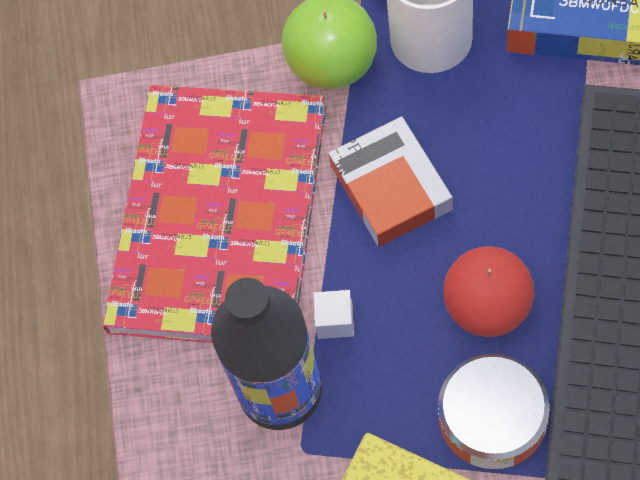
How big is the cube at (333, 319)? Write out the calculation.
True span: about 3.8 cm
Endpoints: (332, 291), (335, 337)
Span in pixels = sqrt((335 - 332)^2 + (337 - 291)^2) = 46 px
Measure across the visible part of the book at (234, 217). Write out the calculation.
True span: about 15.8 cm
Endpoints: (127, 202), (309, 228)
Span in pixels = sqrt((309 - 127)^2 + (228 - 202)^2) = 184 px
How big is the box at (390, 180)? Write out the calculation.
True span: about 9.1 cm
Endpoints: (364, 135), (418, 226)
Span in pixels = sqrt((418 - 364)^2 + (226 - 135)^2) = 106 px
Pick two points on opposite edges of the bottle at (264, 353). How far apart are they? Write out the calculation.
True span: about 6.5 cm
Endpoints: (225, 371), (308, 334)
Span in pixels = sqrt((308 - 225)^2 + (371 - 334)^2) = 91 px
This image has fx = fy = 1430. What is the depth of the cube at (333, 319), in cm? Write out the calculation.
Distance from the camera = focal length * true span / span in pixels = 1430 * 3.8 / 46 = 118.1 cm
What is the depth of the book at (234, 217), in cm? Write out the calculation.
Distance from the camera = focal length * true span / span in pixels = 1430 * 15.8 / 184 = 122.8 cm
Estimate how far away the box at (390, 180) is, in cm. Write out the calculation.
Distance from the camera = focal length * true span / span in pixels = 1430 * 9.1 / 106 = 122.8 cm
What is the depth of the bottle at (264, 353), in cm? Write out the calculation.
Distance from the camera = focal length * true span / span in pixels = 1430 * 6.5 / 91 = 102.1 cm
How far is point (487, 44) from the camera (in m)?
1.27
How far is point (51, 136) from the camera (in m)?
2.35
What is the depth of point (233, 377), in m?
1.04
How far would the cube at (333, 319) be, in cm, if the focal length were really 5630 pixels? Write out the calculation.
Distance from the camera = focal length * true span / span in pixels = 5630 * 3.8 / 46 = 465.1 cm
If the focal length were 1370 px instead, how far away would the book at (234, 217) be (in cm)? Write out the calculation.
Distance from the camera = focal length * true span / span in pixels = 1370 * 15.8 / 184 = 117.6 cm
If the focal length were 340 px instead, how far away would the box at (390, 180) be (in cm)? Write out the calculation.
Distance from the camera = focal length * true span / span in pixels = 340 * 9.1 / 106 = 29.2 cm
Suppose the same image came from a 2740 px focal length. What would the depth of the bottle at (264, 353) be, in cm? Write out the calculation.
Distance from the camera = focal length * true span / span in pixels = 2740 * 6.5 / 91 = 195.7 cm
